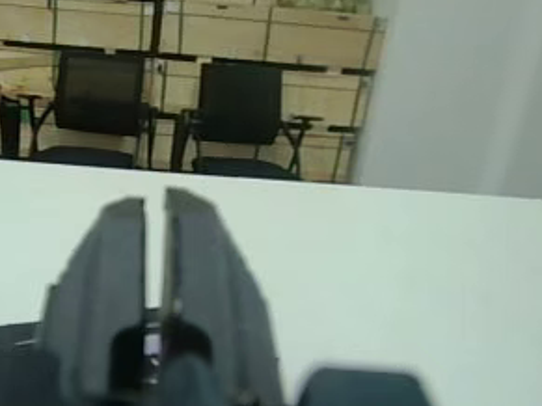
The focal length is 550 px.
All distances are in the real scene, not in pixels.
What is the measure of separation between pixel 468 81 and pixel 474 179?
0.415 m

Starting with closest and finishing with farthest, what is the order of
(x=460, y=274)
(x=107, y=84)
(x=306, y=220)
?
1. (x=460, y=274)
2. (x=306, y=220)
3. (x=107, y=84)

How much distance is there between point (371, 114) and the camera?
103.43 inches

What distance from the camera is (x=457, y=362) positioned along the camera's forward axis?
283 millimetres

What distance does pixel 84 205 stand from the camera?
46.6 centimetres

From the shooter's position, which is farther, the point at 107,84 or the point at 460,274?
the point at 107,84

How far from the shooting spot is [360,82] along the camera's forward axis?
106.44 inches

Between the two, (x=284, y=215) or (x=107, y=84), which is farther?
(x=107, y=84)

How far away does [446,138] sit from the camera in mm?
2608

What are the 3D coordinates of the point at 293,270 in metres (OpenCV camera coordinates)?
(0.015, 0.045, 0.375)

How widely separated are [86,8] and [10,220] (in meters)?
2.361

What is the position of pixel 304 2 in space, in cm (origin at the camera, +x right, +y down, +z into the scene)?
(13.7, -91.6, 273.0)

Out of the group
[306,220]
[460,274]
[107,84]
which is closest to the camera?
[460,274]

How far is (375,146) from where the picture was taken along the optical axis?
259.0cm

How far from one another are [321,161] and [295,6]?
2.328 ft

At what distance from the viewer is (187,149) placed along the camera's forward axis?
2.439 meters

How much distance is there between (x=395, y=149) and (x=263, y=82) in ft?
2.121

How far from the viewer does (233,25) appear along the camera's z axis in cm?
258.9

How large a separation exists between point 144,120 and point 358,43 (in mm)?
1030

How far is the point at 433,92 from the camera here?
101.30 inches

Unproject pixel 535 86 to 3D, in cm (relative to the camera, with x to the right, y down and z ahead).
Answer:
(105.0, -46.3, 259.4)

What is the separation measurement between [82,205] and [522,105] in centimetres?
247.3
